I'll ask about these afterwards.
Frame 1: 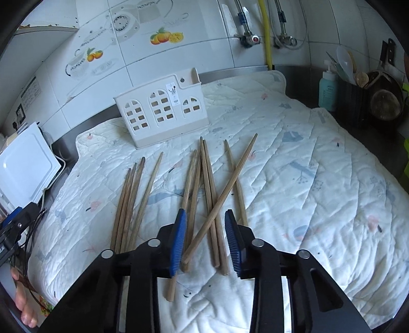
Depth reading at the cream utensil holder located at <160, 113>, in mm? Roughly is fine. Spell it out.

Three hundred seventeen millimetres

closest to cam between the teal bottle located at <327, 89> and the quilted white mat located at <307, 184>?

The quilted white mat

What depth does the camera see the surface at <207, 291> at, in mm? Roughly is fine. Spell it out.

One hundred fifteen millimetres

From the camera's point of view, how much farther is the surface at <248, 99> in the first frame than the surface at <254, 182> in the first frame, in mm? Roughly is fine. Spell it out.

Two hundred forty-three millimetres

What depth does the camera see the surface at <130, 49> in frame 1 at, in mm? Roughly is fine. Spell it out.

Three hundred thirty-three millimetres

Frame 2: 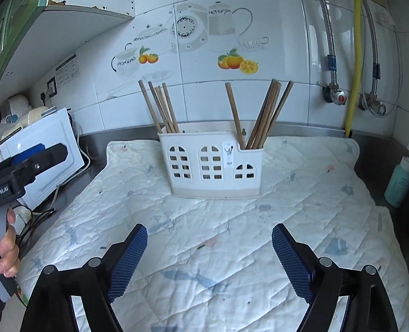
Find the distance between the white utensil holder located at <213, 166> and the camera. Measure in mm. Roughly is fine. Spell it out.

Three hundred thirty-four millimetres

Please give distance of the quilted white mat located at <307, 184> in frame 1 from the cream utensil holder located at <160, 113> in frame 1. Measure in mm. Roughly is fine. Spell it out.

Three hundred eight millimetres

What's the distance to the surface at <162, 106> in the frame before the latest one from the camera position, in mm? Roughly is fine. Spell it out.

Three hundred nine millimetres

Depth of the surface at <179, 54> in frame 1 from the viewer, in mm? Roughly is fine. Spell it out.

Three hundred seventy-six millimetres

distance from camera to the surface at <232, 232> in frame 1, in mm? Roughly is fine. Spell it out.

Ninety millimetres

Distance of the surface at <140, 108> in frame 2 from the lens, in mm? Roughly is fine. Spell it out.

Five hundred seventeen millimetres

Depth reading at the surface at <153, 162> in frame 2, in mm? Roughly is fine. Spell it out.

Five hundred thirty-five millimetres

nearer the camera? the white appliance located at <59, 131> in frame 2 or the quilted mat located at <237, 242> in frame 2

The quilted mat

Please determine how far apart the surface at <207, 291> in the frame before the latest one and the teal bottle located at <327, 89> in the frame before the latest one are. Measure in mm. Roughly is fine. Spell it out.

Five hundred thirty-six millimetres

